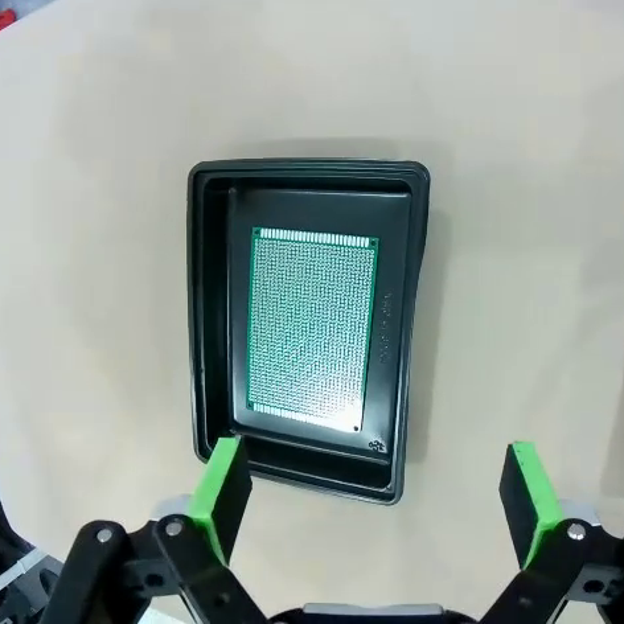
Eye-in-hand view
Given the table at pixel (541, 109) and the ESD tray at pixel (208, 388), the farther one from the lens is the ESD tray.
